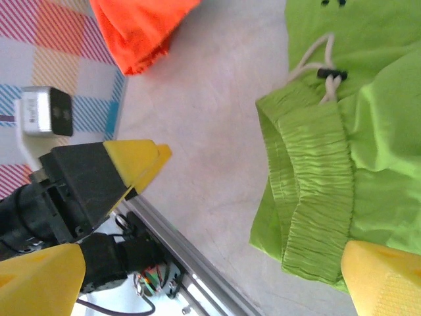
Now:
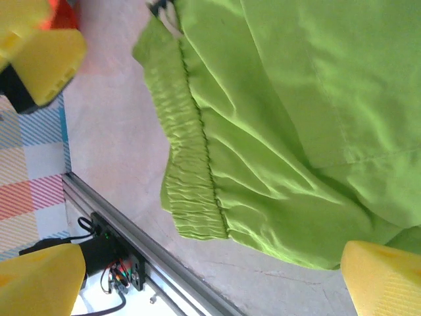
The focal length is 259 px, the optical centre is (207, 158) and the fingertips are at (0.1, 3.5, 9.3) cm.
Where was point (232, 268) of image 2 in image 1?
[297, 306]
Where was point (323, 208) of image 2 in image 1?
out of view
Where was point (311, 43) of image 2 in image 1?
out of view
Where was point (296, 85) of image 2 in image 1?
out of view
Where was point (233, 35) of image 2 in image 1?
out of view
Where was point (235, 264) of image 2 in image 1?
[302, 304]
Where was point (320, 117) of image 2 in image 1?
out of view
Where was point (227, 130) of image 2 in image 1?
[383, 190]
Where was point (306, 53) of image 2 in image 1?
out of view
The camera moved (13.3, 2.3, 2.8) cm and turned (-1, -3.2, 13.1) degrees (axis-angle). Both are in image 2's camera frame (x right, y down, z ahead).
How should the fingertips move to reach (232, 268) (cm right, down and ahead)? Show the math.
Match in image 1: (297, 306)
Lens distortion: small
With the camera's turn undone = (297, 306) rotated by (1, 3.2, -13.1) degrees = (344, 277)
Shift in x = 344 − 232 = 112 px
Pixels from centre = 344 − 207 = 137 px
Depth = (focal length × move right − pixels from centre × move ahead) / shift = (259 × 13.3 − 137 × 2.8) / 112 = (3444.7 − 383.6) / 112 = 3061.1 / 112 = 27.3 cm
Right of the camera = (x − centre x) × depth / focal length = (232 − 207) × 27.3 / 259 = 2.6 cm
Down from the camera = (y − centre y) × depth / focal length = (268 − 158) × 27.3 / 259 = 11.6 cm
From the fingertips = (right, down, depth) − fingertips = (2.6, 11.6, 27.3) − (0.1, 3.5, 9.3) = (2.5, 8.1, 18.0) cm
Is that point where the fingertips would close? no
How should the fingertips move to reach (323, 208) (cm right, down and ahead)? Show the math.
Match in image 1: out of view, so can't triangulate
Depth ≈ 14.9 cm
Right of the camera = (x − centre x) × depth / focal length = (323 − 207) × 14.9 / 259 = 6.7 cm
Down from the camera = (y − centre y) × depth / focal length = (208 − 158) × 14.9 / 259 = 2.9 cm
From the fingertips = (right, down, depth) − fingertips = (6.7, 2.9, 14.9) − (0.1, 3.5, 9.3) = (6.6, -0.6, 5.6) cm
Is that point where the fingertips would close? no
